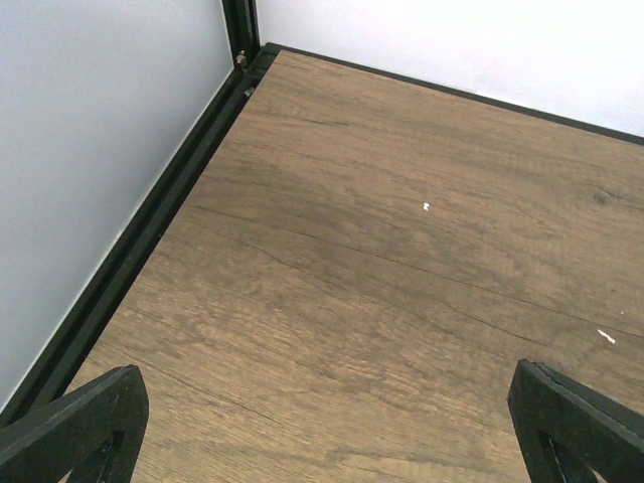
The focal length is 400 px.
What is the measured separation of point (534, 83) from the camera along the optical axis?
17.41 inches

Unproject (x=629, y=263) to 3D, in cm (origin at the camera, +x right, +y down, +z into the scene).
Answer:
(27.5, 1.7, 35.3)

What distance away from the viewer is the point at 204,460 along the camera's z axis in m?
0.27

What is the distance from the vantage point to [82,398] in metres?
0.07

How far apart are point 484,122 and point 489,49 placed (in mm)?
79

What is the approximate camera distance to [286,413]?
0.28 meters

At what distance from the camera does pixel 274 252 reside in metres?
0.34

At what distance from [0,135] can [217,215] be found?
0.16m

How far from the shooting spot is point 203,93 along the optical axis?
47.4 cm

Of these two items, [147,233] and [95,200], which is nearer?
[95,200]

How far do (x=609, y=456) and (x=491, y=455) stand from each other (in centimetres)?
24.9

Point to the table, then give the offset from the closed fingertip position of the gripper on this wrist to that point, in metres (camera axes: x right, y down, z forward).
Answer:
(382, 253), offset (0.049, -0.028, 0.253)

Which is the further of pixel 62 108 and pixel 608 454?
pixel 62 108

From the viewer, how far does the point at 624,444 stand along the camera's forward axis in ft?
0.20

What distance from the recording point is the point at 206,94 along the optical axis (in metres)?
0.48

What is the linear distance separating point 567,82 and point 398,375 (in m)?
0.37

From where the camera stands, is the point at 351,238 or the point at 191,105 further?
the point at 191,105

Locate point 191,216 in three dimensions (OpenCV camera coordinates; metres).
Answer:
(-0.122, -0.026, 0.358)
